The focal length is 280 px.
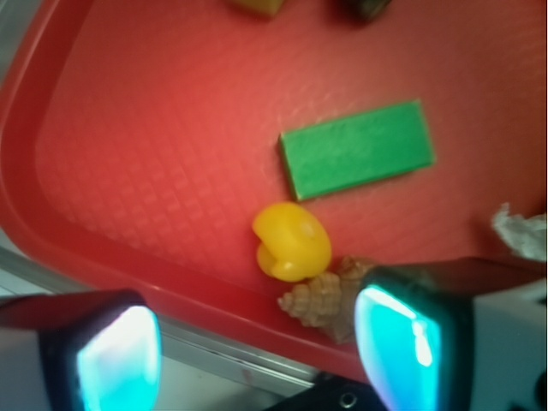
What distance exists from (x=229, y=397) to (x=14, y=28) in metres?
0.214

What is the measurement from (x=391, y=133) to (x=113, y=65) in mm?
128

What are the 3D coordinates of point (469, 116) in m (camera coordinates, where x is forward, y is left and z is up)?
(0.129, -0.101, 0.045)

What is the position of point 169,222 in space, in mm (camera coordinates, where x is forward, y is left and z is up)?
(124, 40, -6)

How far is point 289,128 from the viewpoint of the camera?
126 millimetres

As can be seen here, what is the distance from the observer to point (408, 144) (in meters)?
0.114

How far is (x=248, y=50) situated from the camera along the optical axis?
127 mm

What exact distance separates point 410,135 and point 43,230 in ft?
0.522

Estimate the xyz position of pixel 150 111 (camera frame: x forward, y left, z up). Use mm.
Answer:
(126, 50, 44)

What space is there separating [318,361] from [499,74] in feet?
0.538

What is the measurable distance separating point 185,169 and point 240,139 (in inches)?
1.09

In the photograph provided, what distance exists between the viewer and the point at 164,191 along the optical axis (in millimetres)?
125

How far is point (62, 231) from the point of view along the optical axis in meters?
0.118

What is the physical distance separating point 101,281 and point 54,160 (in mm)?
63

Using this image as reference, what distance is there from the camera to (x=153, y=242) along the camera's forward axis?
0.124 metres

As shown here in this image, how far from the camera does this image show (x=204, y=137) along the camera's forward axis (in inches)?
4.95

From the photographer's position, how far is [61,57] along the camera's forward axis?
124mm

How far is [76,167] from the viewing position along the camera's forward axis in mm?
125
